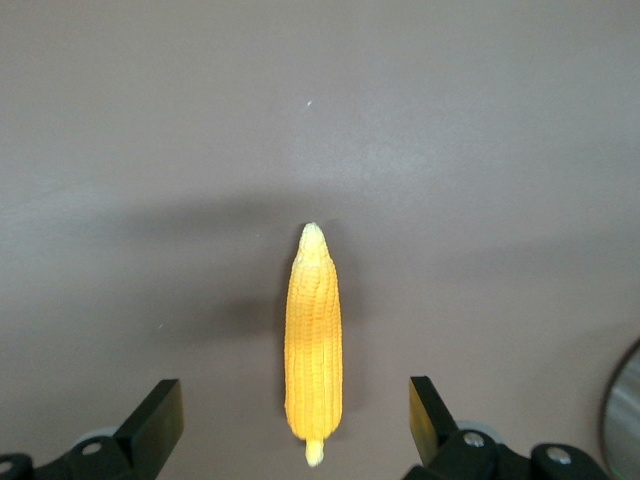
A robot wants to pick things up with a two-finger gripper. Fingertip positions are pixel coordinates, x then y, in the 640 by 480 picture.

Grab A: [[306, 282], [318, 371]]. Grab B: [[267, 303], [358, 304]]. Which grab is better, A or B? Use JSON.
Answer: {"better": "B", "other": "too_narrow"}

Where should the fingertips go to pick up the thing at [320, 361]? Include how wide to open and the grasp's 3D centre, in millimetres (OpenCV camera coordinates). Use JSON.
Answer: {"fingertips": [[274, 326], [352, 325]], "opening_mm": 68, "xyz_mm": [-8, 73, 336]}

